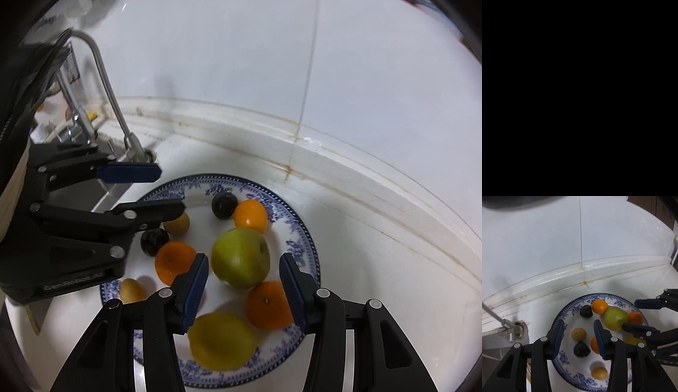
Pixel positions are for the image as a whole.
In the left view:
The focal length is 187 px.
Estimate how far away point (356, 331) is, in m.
0.06
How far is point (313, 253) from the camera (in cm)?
16.2
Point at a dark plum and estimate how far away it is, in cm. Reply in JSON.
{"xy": [223, 205], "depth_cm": 18.4}
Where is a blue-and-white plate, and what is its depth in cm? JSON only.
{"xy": [304, 238], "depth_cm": 17.1}
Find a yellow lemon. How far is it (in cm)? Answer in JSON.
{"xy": [221, 340], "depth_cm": 9.6}
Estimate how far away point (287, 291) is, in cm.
9.5
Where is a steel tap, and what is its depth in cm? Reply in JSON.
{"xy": [111, 96], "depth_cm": 16.5}
